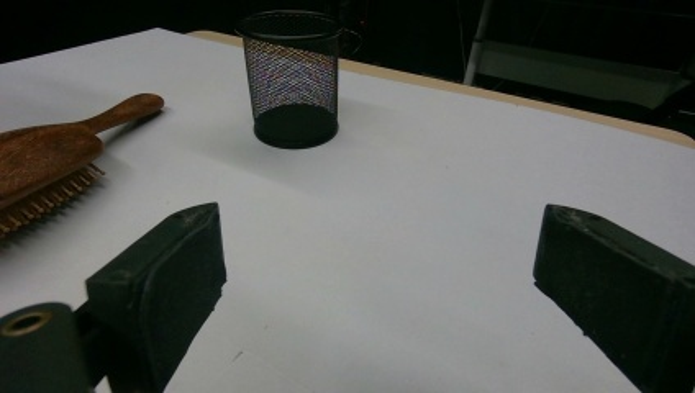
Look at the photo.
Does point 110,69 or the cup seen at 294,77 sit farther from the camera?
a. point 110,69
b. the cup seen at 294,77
a
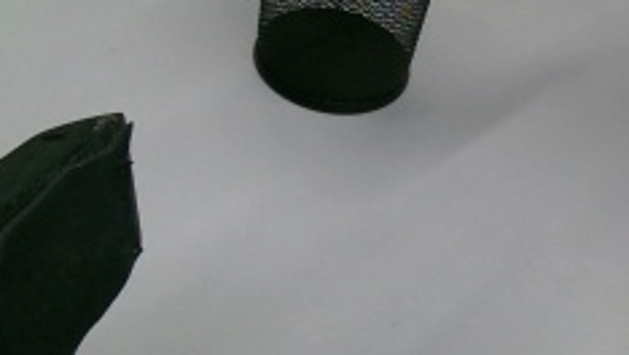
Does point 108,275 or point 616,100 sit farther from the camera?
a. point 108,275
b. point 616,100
b
